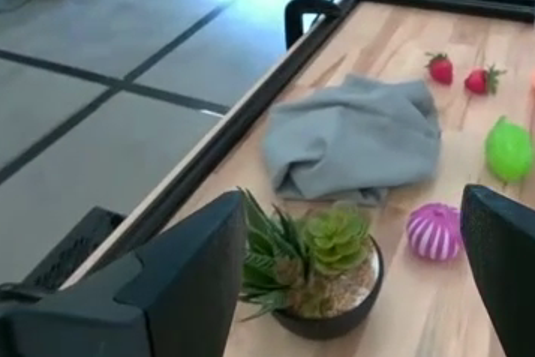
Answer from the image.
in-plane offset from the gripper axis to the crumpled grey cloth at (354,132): Right 39 millimeters, down 128 millimeters.
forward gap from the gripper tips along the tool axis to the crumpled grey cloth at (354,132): 386 millimeters.
